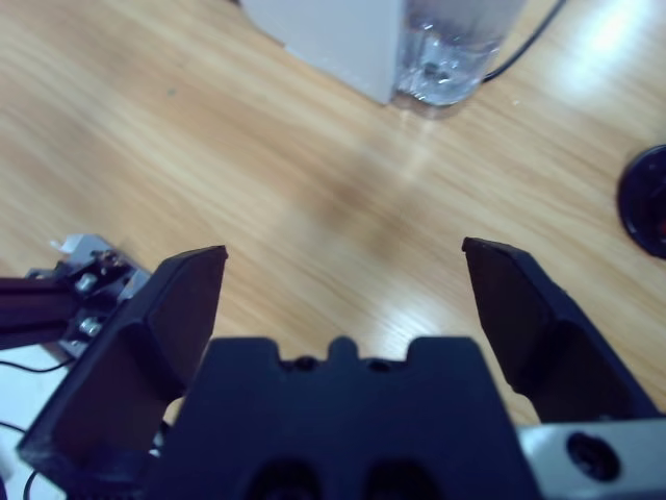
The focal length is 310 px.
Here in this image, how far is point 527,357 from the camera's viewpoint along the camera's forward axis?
0.08 meters

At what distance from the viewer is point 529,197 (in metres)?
0.29

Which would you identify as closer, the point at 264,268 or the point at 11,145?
the point at 264,268

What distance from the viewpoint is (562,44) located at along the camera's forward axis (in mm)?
297

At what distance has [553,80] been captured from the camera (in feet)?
0.97

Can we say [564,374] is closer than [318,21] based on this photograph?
Yes

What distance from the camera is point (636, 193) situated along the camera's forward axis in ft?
0.91

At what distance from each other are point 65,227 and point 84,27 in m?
0.24

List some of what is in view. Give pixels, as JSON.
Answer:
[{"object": "water tank", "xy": [449, 53]}]

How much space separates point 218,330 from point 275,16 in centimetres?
30.1

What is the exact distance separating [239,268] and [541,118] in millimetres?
328

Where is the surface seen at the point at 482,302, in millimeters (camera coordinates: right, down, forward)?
(48, 13, 106)

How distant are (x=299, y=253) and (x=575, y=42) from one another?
345mm

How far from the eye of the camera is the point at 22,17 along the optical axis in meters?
0.35

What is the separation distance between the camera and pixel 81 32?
0.34m

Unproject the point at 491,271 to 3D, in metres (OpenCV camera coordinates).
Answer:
(0.048, 0.002, 0.100)

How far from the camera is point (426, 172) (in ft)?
0.99

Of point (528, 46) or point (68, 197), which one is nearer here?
point (528, 46)
